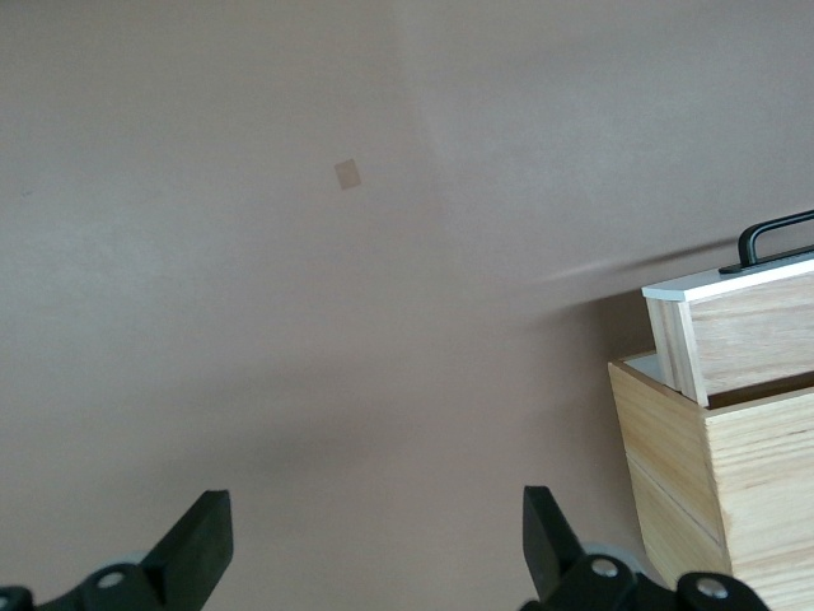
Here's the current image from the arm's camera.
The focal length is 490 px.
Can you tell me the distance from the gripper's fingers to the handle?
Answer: 39.6 centimeters
